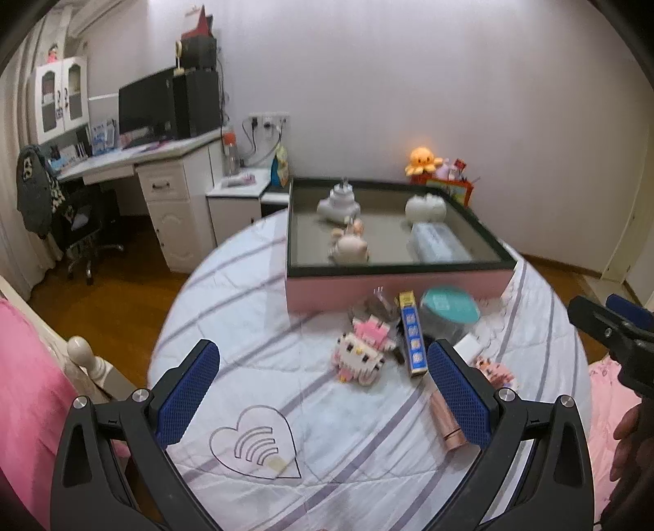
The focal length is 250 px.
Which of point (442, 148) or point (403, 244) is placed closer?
point (403, 244)

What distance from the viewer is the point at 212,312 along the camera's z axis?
24.4 cm

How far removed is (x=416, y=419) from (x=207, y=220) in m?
1.324

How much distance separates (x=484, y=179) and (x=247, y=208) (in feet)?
4.751

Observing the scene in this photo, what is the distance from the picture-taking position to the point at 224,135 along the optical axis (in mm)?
1202

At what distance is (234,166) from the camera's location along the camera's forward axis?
132.0cm

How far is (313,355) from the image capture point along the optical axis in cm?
21.5

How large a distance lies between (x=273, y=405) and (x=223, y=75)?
5.284ft

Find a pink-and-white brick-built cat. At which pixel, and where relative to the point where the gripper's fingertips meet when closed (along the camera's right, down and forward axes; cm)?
(360, 355), offset (3.2, 3.5, 6.0)

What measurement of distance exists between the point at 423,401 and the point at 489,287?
176mm

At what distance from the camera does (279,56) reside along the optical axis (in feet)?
3.286

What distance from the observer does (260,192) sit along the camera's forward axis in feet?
3.881

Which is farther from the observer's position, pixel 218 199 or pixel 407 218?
pixel 218 199

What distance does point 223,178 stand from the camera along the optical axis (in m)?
1.291

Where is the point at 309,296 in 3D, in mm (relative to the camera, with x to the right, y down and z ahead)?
(-11, 27, 241)

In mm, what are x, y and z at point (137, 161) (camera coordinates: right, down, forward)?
(-881, -513, 889)

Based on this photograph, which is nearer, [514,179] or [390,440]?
[390,440]

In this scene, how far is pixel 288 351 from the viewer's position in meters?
0.216

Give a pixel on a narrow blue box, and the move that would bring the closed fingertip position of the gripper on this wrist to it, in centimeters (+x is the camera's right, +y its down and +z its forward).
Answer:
[413,339], offset (8.2, 2.8, 7.6)
